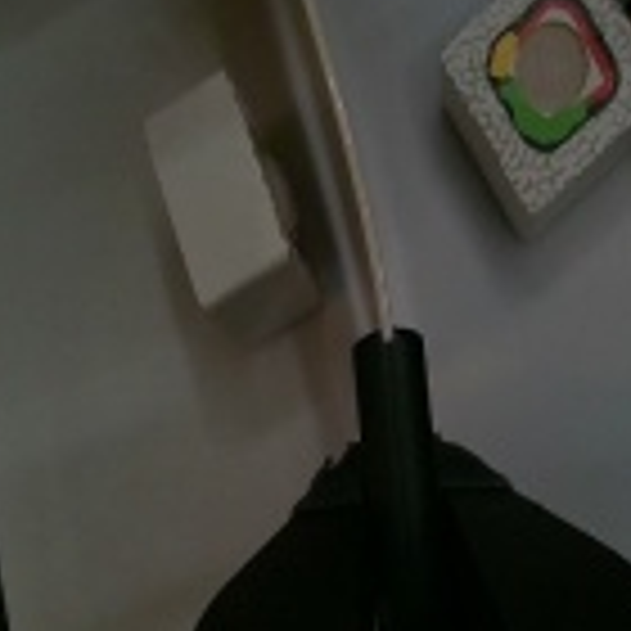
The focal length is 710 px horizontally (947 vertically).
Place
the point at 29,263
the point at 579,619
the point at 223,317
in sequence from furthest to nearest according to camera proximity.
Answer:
the point at 29,263 → the point at 223,317 → the point at 579,619

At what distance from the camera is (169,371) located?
0.183 meters

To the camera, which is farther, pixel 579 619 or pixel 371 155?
pixel 371 155

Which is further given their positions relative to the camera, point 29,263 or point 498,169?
point 29,263

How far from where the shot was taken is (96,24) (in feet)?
0.664

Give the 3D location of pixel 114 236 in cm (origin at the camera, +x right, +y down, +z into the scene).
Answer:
(-5.2, -1.5, 19.2)

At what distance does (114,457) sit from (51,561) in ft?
0.084

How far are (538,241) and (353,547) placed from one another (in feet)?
0.320

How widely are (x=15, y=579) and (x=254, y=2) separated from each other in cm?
12.8

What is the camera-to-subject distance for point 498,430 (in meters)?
0.167

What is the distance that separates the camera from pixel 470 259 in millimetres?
174

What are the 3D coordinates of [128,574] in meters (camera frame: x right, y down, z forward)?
(-0.047, 0.049, 0.178)

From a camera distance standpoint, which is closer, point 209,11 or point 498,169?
point 498,169

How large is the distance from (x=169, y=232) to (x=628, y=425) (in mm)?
120

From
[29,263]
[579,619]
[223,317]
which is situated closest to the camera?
[579,619]

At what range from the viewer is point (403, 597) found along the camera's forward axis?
10.1 centimetres

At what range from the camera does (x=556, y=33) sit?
15.5 cm

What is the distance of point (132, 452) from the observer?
18.2 centimetres

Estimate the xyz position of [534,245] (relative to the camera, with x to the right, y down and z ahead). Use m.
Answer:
(0.054, -0.013, 0.172)

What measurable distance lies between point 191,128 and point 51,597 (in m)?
0.096

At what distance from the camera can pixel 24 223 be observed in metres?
0.197

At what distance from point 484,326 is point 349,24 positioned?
69 mm

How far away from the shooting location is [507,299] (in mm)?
171
